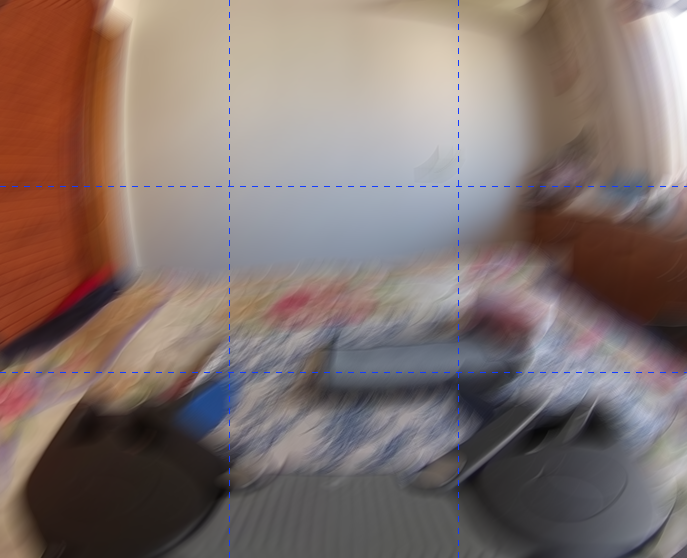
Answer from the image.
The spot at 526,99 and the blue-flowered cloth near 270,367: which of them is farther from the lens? the spot at 526,99
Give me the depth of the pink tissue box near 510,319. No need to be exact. 564 mm
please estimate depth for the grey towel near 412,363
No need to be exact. 493 mm
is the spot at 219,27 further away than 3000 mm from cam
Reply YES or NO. NO
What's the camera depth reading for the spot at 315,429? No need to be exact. 360 mm
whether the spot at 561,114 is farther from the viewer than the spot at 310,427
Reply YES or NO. YES
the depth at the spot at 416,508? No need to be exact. 49 mm
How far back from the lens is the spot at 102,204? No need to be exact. 1508 mm
